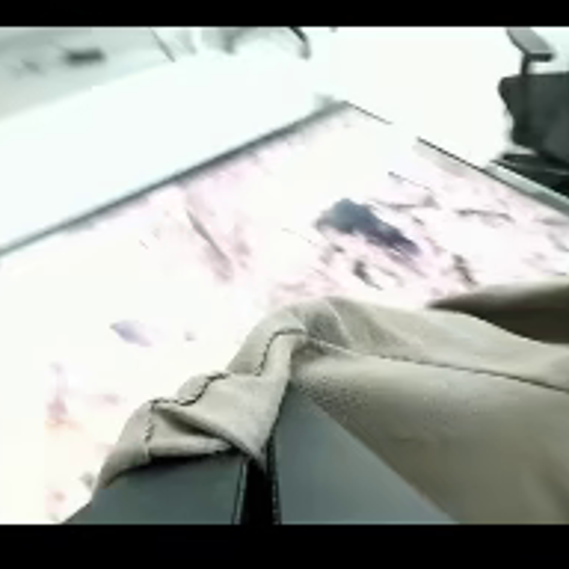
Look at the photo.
How far back from the lens is the point at 22,389? 88.8cm.
For this image, determine the depth of the point at 345,256. 112.6cm.
What depth would a depth sensor at the camera report for the point at 179,217? 116.0cm.
Give me the range from the camera to the point at 363,280. 108.9cm.
For the point at 125,315 and the point at 505,256, which is farther from the camera? The point at 505,256.
